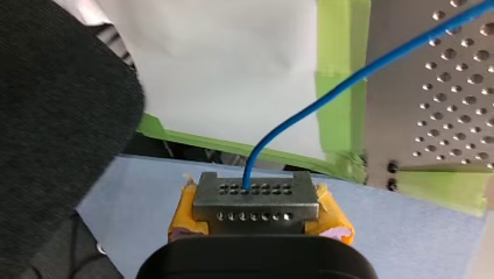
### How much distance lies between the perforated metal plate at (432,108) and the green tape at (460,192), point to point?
about 4.0 in

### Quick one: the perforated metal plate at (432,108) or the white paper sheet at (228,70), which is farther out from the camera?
the white paper sheet

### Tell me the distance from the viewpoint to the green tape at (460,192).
about 13.3 in

